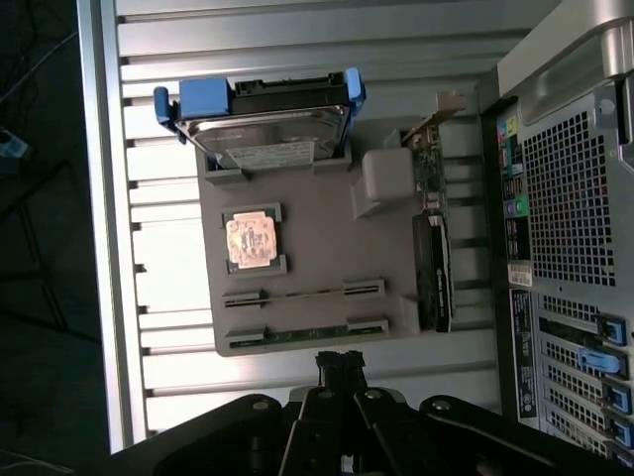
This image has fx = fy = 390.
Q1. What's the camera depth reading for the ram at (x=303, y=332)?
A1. 357 millimeters

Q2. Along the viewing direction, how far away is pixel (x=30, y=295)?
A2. 1149 millimeters

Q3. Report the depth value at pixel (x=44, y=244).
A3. 1151 millimeters

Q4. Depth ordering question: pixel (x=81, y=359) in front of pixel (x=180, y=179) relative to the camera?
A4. No

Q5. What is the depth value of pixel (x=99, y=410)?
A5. 1180 millimeters

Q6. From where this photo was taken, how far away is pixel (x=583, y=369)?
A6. 292 millimeters

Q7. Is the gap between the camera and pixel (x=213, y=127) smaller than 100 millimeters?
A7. No

